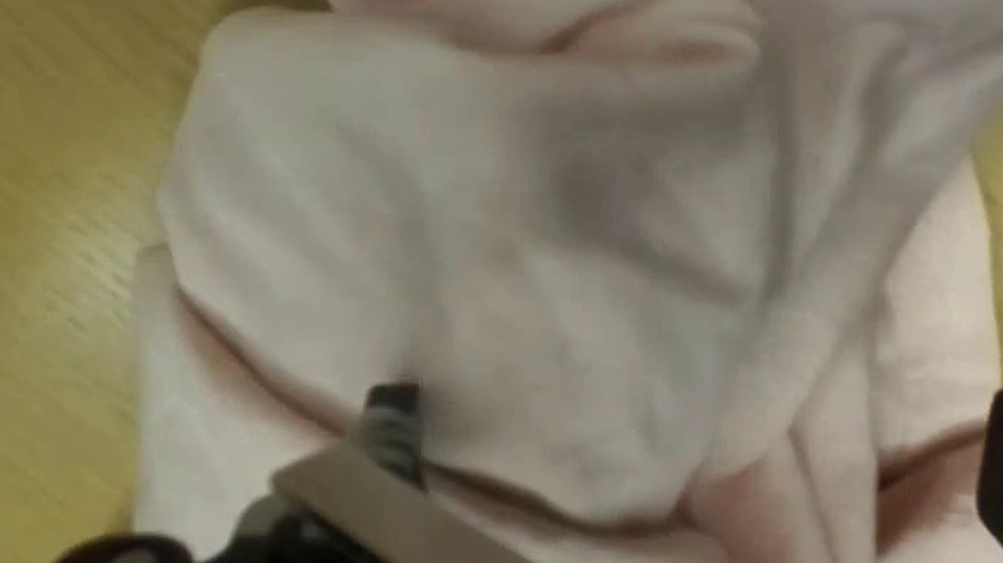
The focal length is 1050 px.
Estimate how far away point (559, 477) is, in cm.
16.8
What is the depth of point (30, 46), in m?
0.20
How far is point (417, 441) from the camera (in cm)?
14.6
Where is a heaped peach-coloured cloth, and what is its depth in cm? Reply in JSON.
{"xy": [568, 183], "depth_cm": 15.4}
